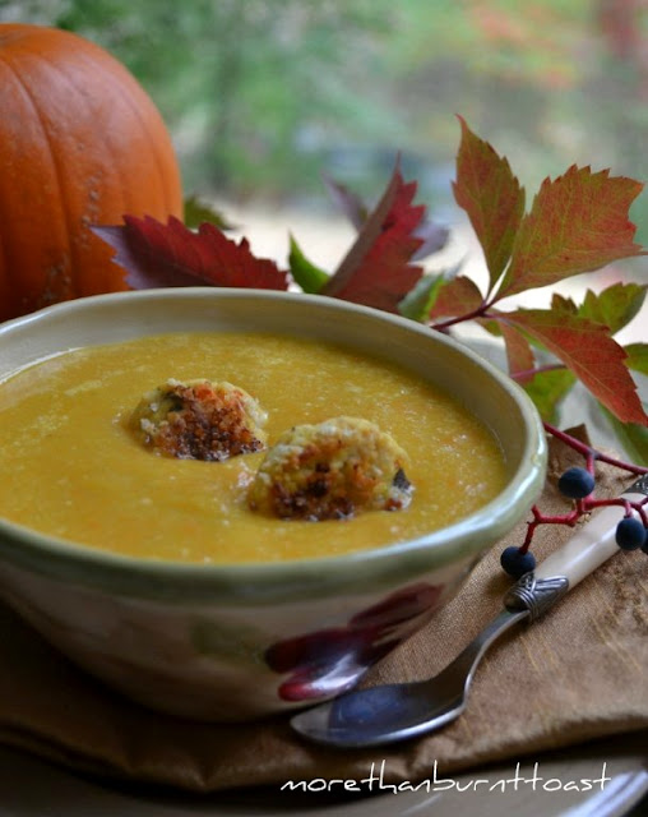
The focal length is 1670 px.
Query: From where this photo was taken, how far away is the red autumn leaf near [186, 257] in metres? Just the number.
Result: 0.551
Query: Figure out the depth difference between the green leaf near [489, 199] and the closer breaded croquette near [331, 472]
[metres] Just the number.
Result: 0.096
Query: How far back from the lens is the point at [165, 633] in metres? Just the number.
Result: 0.397
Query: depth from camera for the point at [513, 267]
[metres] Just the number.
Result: 0.524
